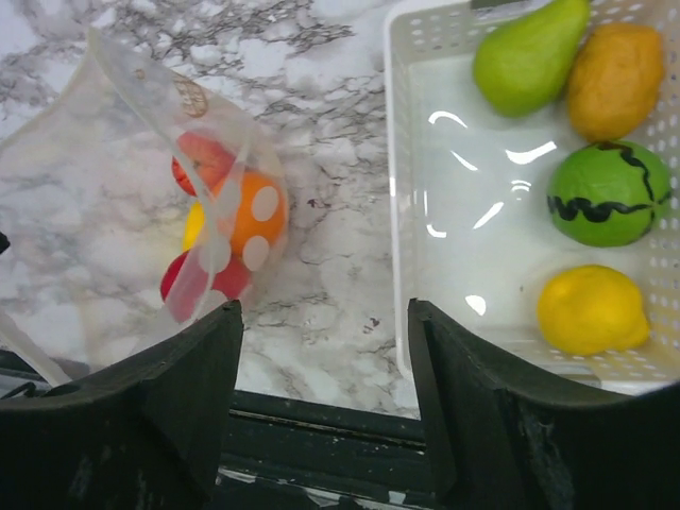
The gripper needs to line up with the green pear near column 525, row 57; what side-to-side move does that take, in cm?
right by 14.3 centimetres
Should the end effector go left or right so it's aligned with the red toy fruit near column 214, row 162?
left
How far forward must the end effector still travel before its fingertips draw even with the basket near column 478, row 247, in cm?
17.4 centimetres
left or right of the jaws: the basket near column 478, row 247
right
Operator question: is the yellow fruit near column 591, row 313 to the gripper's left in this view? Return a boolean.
false
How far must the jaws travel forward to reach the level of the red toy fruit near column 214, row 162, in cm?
15.6 centimetres
